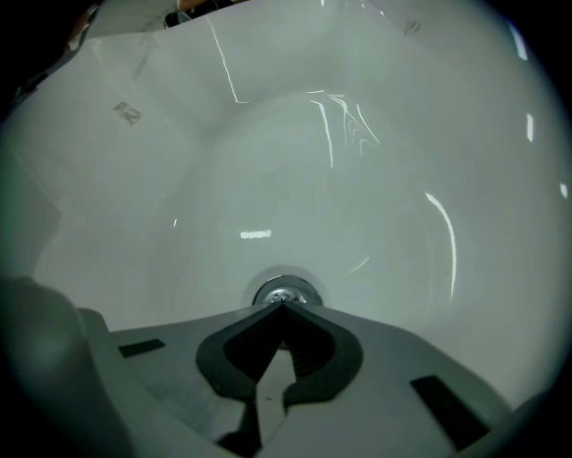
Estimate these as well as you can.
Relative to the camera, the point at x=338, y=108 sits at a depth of 305mm.
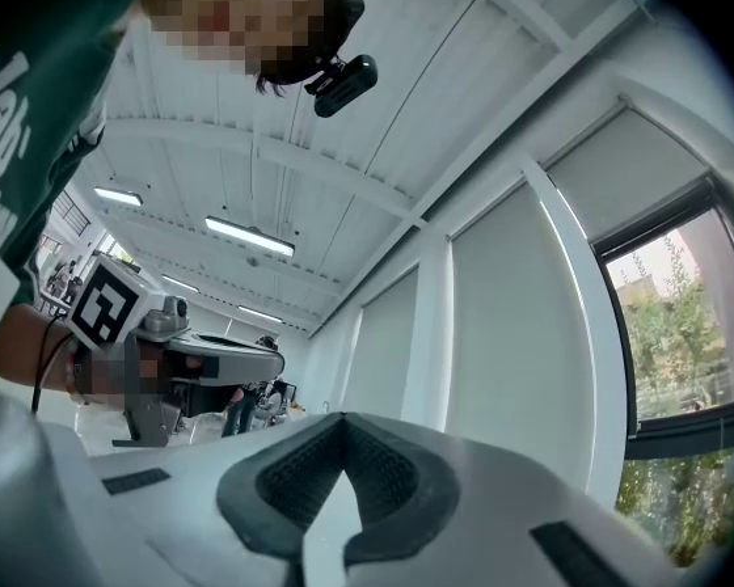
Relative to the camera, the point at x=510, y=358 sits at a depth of 798mm.
